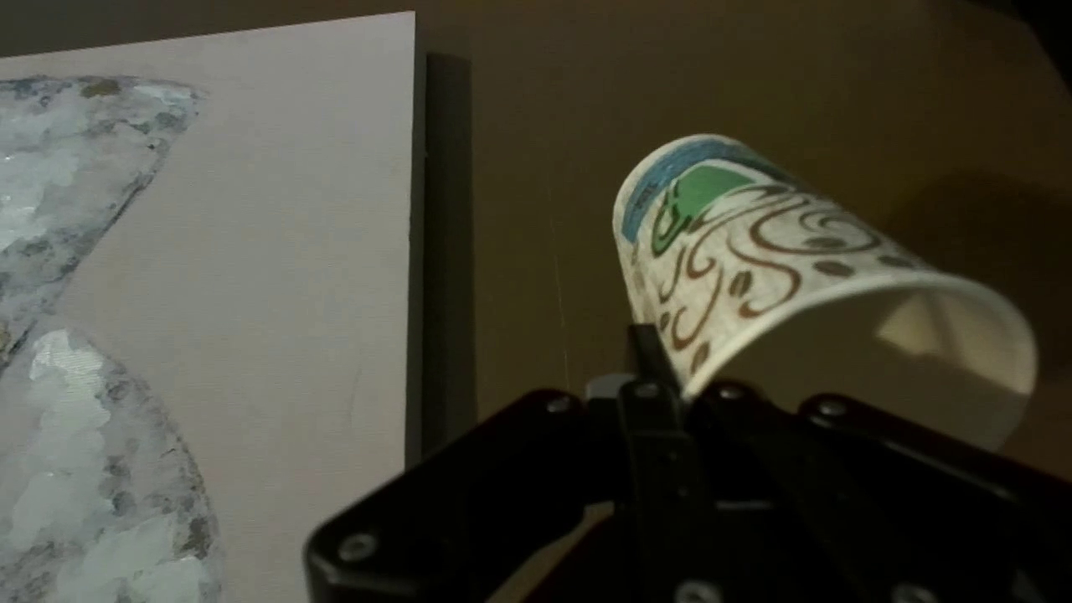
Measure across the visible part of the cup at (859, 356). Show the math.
Actual span: about 12.2 cm
Endpoints: (614, 213), (1003, 440)
Span in the image = sqrt((1003 - 614)^2 + (440 - 213)^2) = 450 px
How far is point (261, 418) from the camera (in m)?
0.370
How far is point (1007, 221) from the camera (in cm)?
44.4
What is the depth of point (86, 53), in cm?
53.6
